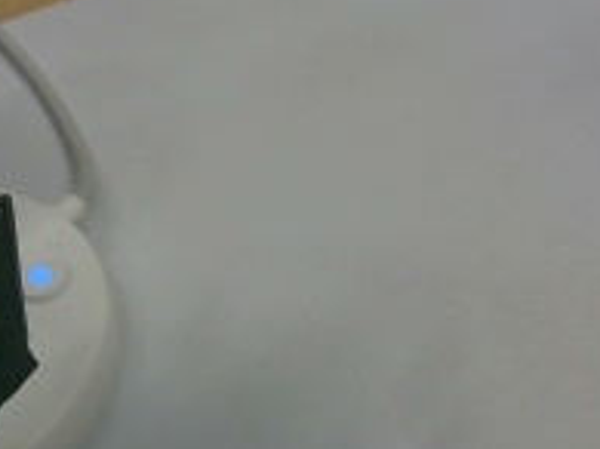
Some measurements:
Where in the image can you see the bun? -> bun not found
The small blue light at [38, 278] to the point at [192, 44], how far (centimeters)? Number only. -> 18.5
